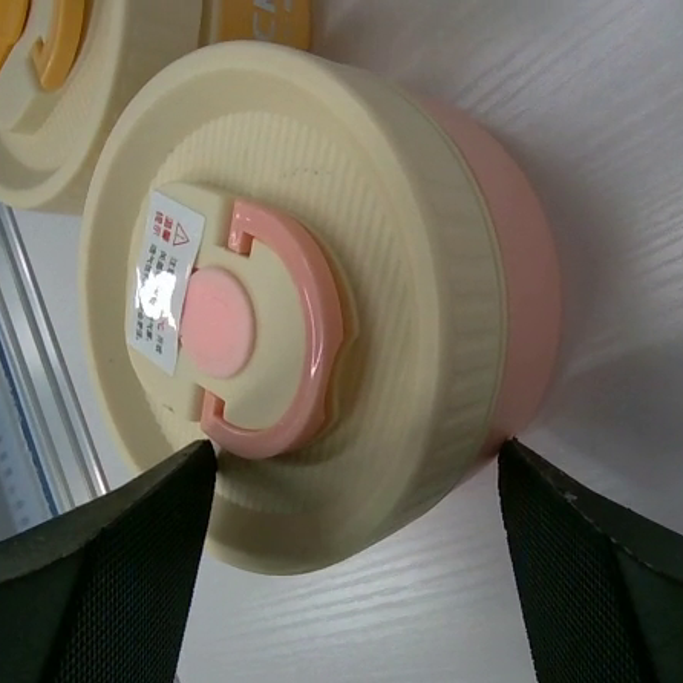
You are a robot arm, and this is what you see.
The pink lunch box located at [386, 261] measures 4.7 inches across.
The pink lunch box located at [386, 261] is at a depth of 4.3 inches.
